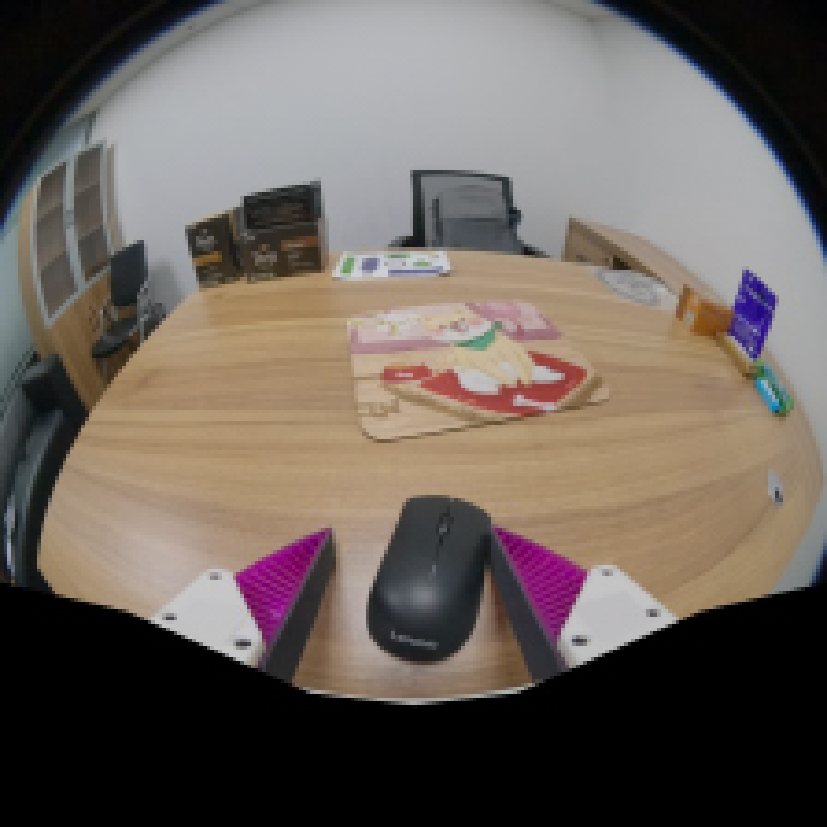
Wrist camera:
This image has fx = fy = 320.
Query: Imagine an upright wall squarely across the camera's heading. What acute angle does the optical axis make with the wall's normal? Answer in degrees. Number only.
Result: 46
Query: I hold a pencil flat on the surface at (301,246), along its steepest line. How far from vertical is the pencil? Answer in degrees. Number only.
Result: 4
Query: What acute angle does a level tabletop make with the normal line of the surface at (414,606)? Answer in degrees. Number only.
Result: 86
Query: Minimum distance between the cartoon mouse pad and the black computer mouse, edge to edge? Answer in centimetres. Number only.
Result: 6.3
